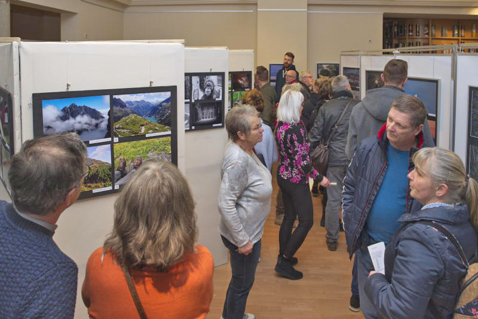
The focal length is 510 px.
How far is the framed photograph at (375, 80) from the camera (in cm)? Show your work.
Edge pixels: (366, 70), (366, 91)
Real span: about 26.8 cm
Apparent span = 91 - 70 = 21 px
Distance = focal length * real span / apparent span = 510 * 26.8 / 21 = 650.9 cm
